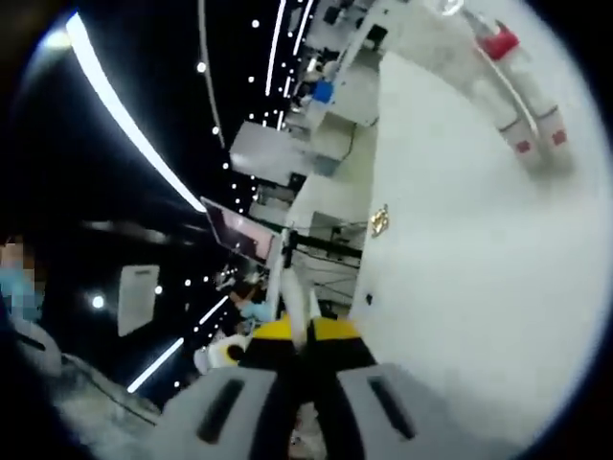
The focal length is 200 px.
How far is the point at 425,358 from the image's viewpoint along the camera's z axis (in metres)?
0.182

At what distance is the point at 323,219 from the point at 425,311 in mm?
1794

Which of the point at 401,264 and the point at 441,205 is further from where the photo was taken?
the point at 401,264

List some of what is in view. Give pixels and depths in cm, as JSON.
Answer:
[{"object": "desk", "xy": [460, 240], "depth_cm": 19.8}]

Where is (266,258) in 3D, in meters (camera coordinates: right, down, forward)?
(-0.141, 0.103, 0.689)

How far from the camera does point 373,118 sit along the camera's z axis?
93.24 inches

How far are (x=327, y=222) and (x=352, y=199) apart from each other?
14.34 inches

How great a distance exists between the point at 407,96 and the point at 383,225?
35.5cm

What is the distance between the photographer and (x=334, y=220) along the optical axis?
2003 millimetres

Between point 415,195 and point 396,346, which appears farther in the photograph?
point 415,195

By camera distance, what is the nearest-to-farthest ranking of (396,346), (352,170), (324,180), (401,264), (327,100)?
1. (396,346)
2. (401,264)
3. (324,180)
4. (327,100)
5. (352,170)

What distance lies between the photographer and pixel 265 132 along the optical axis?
4.290 meters

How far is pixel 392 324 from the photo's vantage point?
0.910 feet

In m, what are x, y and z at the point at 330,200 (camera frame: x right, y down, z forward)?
(0.237, -0.279, 1.977)

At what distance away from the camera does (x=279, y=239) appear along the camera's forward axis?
502mm

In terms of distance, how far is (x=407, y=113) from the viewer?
385 mm

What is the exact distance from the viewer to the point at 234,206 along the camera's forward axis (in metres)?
5.488

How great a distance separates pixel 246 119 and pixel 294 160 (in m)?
1.938
